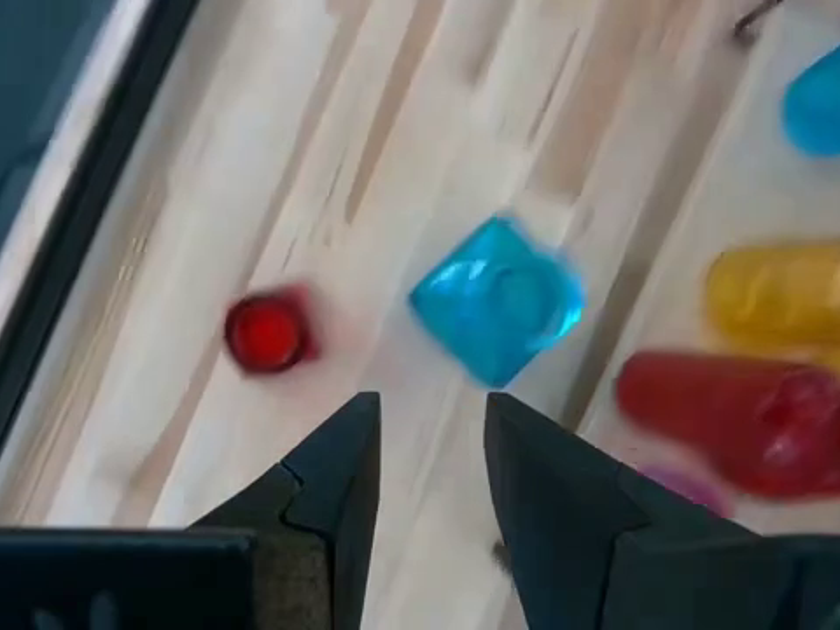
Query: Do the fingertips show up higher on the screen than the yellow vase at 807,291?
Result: no
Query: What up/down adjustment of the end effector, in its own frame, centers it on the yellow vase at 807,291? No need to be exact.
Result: down: 1in
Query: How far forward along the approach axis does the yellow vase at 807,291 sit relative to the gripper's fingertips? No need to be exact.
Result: approx. 7in
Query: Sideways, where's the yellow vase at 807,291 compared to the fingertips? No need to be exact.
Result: right: 8in
